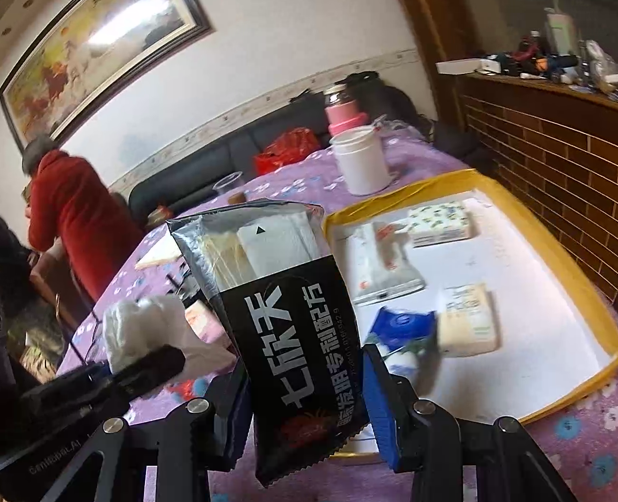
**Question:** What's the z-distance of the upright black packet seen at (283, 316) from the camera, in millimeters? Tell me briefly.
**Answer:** The distance between the lens and the upright black packet seen at (283, 316) is 105 mm.

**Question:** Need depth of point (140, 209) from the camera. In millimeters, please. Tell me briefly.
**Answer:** In camera coordinates, point (140, 209) has a depth of 1663 mm.

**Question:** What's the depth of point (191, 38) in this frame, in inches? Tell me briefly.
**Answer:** Along the camera's viewing axis, point (191, 38) is 53.7 in out.

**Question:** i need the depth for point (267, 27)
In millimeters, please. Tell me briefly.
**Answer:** Point (267, 27) appears at a camera distance of 1394 mm.

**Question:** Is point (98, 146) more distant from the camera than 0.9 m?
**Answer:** yes

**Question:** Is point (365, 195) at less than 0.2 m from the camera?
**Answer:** no

